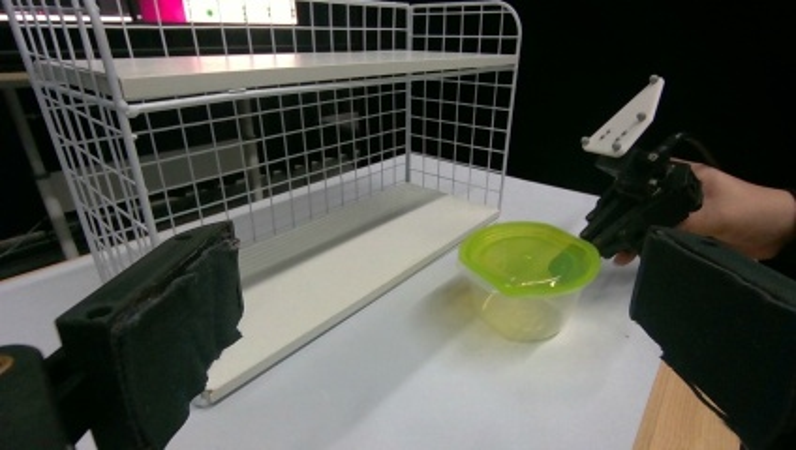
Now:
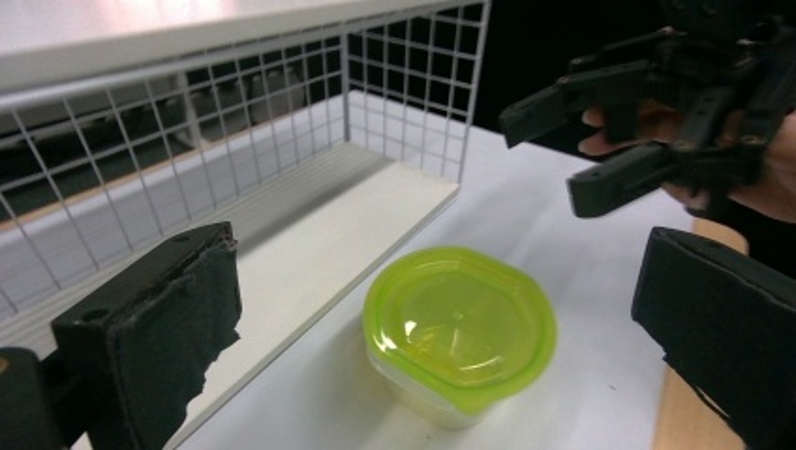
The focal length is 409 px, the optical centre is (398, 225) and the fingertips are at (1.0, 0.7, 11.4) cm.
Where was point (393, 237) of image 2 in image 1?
[443, 241]
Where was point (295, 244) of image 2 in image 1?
[368, 244]
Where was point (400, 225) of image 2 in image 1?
[450, 234]
